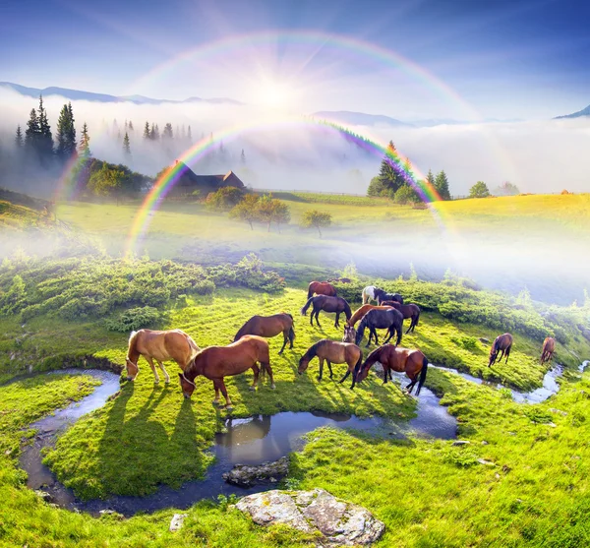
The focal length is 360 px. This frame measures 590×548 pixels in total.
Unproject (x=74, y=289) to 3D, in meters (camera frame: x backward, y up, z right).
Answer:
(-22.53, -0.98, -13.72)

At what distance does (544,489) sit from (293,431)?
6.63 metres

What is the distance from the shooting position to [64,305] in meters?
20.7

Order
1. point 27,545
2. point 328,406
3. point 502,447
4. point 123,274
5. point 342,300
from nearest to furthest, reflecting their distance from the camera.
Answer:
point 27,545, point 502,447, point 328,406, point 342,300, point 123,274

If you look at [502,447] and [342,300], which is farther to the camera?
[342,300]

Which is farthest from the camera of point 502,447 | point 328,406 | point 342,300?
point 342,300

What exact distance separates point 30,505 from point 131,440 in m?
2.65

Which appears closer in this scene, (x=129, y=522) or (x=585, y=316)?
(x=129, y=522)

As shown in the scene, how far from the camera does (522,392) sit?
1551 cm

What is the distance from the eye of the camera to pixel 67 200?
3125 inches

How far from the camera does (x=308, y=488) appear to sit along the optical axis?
875 centimetres

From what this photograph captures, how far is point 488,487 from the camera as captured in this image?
839 cm

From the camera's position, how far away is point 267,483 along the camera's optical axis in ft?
30.3

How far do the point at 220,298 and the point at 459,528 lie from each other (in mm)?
19590

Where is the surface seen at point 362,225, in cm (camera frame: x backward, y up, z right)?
(-7425, 987, 1379)

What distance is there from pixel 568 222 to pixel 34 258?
8078cm

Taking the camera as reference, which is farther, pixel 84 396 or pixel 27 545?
pixel 84 396

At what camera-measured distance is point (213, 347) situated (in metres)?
12.2

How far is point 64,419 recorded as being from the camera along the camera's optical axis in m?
11.7

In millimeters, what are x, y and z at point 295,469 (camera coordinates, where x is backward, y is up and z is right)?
(-9641, -5203, 13)

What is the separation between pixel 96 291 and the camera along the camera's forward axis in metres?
22.3

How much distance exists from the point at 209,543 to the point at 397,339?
40.5 ft

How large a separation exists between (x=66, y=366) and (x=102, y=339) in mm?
2093
